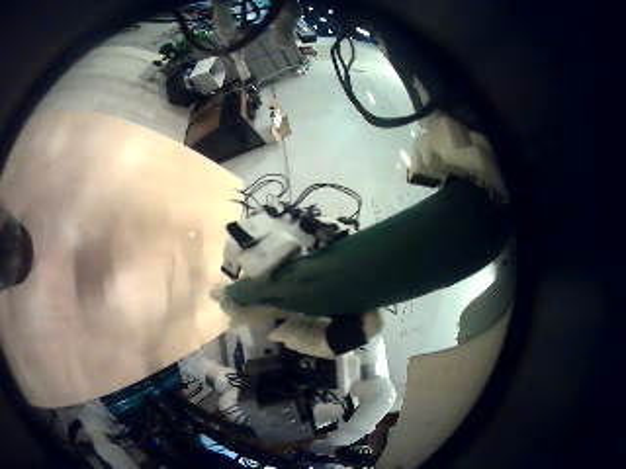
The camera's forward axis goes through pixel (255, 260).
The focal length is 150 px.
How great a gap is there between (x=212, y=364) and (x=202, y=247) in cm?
43.6

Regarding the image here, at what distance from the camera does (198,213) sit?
0.504 meters

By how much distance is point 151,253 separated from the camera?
0.355 metres

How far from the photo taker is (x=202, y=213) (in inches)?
20.56

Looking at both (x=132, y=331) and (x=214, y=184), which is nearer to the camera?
(x=132, y=331)

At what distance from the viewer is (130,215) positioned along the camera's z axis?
11.63 inches

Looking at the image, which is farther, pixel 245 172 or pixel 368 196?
pixel 245 172

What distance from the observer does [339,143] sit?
2.859ft

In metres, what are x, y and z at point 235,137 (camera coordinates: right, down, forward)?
(-0.172, -1.080, 1.046)

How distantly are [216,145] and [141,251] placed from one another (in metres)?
1.307

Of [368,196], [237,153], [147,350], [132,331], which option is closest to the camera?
[132,331]

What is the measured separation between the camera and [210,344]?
138.5 cm

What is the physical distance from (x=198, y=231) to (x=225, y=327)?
0.432 meters

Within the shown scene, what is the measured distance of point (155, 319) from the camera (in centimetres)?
35.0

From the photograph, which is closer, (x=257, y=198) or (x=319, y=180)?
(x=319, y=180)

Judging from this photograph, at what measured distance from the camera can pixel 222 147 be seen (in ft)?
3.794

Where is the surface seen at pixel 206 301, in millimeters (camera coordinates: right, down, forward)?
(-186, 161, 530)

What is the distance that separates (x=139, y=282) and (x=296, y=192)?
1155 millimetres

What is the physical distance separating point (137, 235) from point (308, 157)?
1281 millimetres

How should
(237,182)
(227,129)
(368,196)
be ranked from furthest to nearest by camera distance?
(227,129)
(368,196)
(237,182)

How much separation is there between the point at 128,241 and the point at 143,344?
28.4 cm

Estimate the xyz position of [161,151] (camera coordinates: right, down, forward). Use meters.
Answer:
(-0.300, -0.348, 0.345)

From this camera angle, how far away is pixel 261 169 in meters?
1.215
